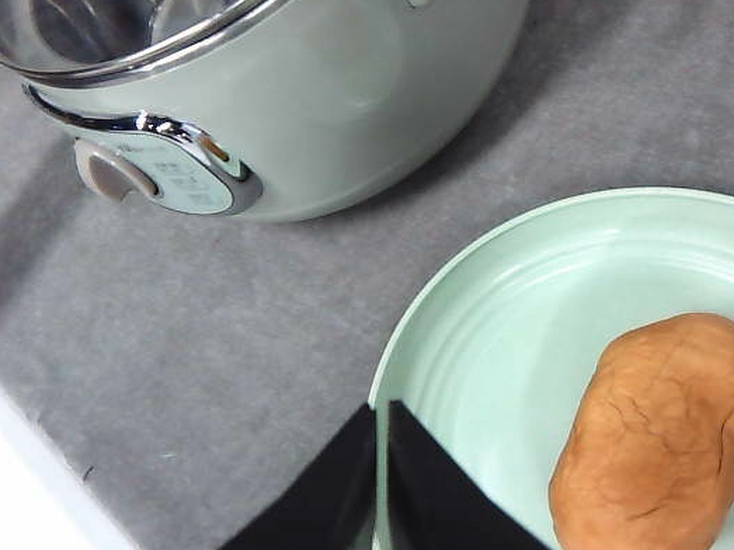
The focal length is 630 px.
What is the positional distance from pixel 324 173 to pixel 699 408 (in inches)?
6.61

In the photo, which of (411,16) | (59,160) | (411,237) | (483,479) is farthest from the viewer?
(59,160)

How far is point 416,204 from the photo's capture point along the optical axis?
31.9 cm

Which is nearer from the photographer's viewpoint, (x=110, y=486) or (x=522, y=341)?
(x=522, y=341)

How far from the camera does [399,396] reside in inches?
10.51

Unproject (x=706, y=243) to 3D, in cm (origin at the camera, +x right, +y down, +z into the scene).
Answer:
(13.1, -1.2, 24.3)

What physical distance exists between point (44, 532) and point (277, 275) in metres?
0.182

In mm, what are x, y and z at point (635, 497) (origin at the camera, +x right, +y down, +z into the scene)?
(78, 65, 184)

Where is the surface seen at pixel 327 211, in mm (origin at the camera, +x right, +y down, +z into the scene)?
(-19, -31, 304)

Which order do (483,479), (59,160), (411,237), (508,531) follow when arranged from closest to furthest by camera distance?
(508,531) < (483,479) < (411,237) < (59,160)

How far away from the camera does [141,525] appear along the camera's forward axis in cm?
31.7

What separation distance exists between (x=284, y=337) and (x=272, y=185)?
3.28 inches

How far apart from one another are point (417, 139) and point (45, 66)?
6.07 inches

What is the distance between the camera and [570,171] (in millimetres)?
291

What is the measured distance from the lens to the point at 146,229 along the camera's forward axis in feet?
1.289

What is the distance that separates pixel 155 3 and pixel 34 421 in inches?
9.98

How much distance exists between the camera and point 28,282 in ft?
1.377

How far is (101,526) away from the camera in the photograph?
1.069 feet

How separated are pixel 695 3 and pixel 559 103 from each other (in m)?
0.076

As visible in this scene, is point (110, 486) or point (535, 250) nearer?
point (535, 250)

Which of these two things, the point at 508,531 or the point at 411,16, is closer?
the point at 508,531

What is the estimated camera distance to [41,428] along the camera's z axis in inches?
14.48

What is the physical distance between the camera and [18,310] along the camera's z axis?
0.414 m
